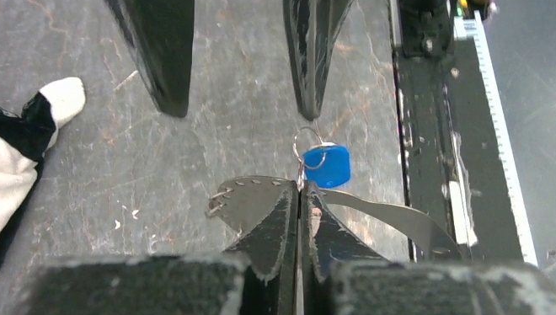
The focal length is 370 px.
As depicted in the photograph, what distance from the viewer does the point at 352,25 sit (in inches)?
21.07

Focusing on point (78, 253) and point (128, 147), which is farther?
point (128, 147)

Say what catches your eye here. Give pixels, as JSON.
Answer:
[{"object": "blue key", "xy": [328, 165]}]

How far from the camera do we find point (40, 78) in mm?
590

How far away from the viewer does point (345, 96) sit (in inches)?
19.15

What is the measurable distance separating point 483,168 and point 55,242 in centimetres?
52.7

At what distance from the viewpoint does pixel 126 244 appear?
17.88 inches

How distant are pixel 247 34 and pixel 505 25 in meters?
0.380

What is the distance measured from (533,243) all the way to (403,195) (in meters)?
0.144

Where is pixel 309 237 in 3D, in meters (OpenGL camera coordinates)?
(0.008, -0.020, -0.089)

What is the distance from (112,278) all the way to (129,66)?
1.961ft

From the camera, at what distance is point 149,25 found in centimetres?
12.1

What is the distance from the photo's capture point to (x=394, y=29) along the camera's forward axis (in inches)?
20.42

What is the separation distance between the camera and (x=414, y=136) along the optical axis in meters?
0.447

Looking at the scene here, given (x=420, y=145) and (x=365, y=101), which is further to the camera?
(x=365, y=101)

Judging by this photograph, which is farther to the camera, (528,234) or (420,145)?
(420,145)

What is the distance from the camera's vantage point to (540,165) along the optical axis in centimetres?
40.3

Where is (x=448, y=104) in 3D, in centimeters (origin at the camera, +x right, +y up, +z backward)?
(22.2, 6.9, -45.4)
